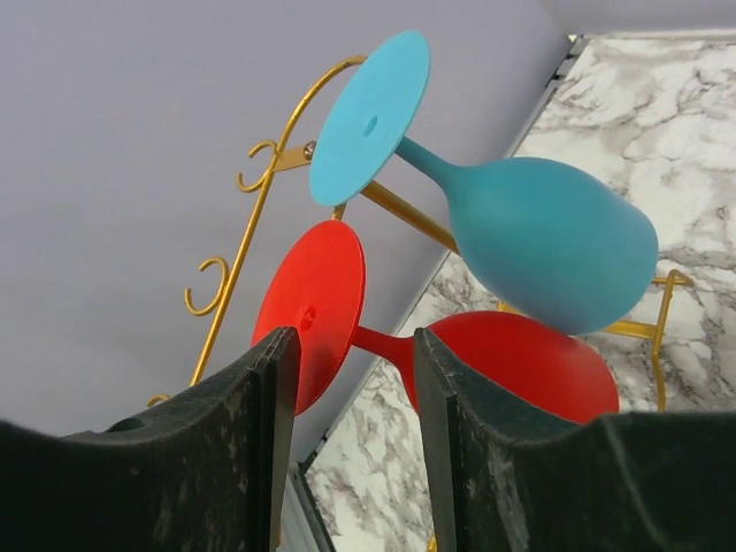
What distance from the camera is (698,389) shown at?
34.8 centimetres

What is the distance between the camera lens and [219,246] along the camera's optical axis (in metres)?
0.510

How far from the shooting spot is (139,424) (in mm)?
71

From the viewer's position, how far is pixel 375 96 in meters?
0.187

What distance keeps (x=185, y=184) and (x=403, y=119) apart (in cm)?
37.2

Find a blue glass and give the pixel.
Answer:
(541, 242)

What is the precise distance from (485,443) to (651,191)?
467 mm

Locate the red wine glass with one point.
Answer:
[518, 363]

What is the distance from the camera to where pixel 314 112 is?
49.2cm

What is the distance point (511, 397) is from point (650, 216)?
41.8cm

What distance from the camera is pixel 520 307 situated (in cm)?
24.3

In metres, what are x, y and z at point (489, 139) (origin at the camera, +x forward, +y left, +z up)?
(0.612, -0.160, 0.190)

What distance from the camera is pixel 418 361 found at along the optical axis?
13.4cm

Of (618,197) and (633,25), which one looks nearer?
(618,197)

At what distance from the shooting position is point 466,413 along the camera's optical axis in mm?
77

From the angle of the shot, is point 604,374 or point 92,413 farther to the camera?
point 92,413

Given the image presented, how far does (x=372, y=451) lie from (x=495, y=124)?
1.522 feet

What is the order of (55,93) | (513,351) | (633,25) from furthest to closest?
1. (633,25)
2. (55,93)
3. (513,351)

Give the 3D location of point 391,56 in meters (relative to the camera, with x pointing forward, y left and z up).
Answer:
(0.183, -0.008, 0.091)
